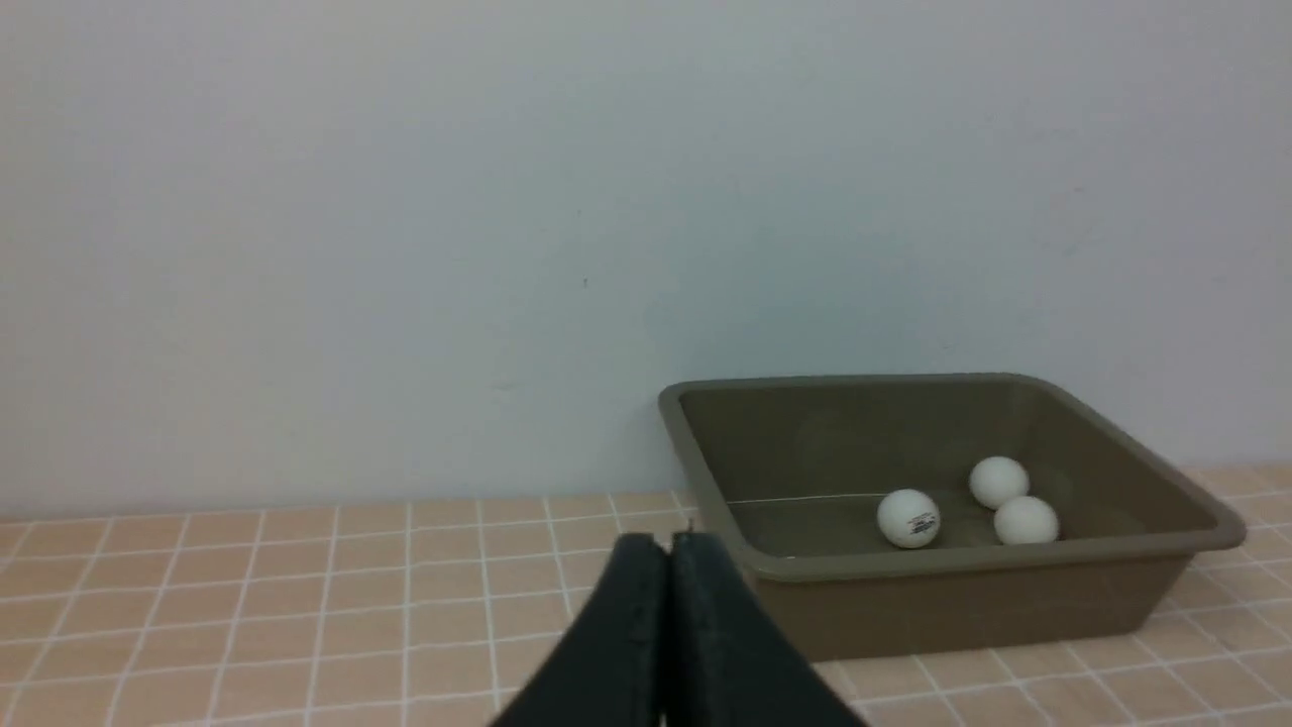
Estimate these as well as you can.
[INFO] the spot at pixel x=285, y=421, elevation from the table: 0.063m
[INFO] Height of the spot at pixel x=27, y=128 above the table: 0.258m
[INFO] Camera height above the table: 0.359m
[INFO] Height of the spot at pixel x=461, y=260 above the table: 0.178m
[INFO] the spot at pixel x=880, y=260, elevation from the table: 0.177m
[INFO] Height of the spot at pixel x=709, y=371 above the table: 0.093m
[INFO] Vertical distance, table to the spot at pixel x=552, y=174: 0.235m
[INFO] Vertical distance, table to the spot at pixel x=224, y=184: 0.226m
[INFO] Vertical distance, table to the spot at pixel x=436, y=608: 0.000m
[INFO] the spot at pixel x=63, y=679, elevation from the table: 0.000m
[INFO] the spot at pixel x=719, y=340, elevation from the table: 0.117m
